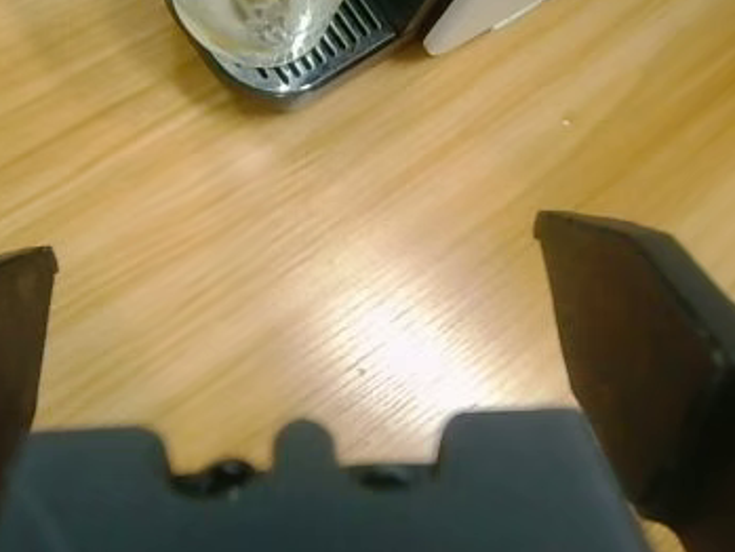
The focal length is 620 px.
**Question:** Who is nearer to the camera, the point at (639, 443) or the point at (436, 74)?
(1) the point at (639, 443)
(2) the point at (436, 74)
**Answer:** 1

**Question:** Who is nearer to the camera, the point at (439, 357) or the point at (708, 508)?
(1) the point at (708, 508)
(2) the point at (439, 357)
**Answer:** 1

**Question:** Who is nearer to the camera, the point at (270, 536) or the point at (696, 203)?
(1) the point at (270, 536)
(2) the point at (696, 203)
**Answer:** 1

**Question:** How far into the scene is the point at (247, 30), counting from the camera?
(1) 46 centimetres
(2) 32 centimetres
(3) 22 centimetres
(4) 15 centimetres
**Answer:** 3

